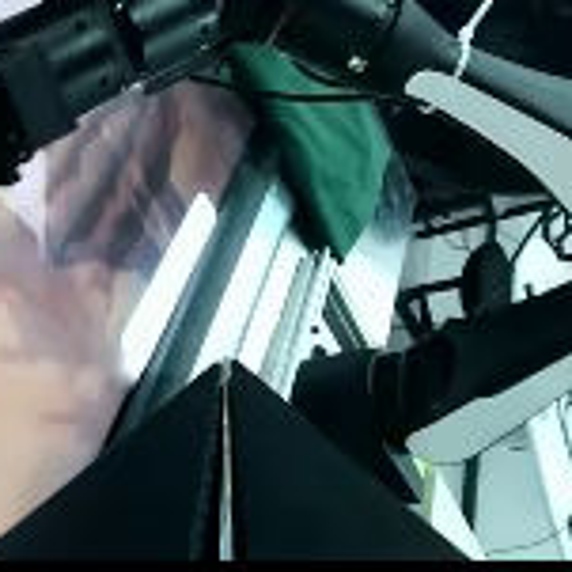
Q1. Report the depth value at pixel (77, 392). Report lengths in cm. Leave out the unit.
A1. 56.0

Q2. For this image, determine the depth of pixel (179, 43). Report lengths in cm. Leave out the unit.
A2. 39.2

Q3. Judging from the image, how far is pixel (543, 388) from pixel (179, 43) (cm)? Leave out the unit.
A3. 40.2

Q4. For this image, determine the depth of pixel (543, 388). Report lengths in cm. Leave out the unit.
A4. 66.8

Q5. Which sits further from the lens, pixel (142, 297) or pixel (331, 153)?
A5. pixel (331, 153)

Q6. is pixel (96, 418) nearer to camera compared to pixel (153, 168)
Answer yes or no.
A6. yes

